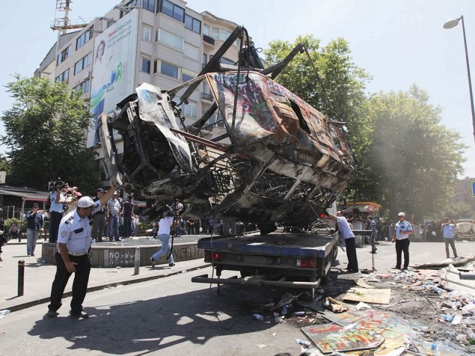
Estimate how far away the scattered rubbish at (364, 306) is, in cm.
562.3
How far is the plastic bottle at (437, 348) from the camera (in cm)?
383.6
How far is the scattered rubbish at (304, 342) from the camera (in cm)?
407.0
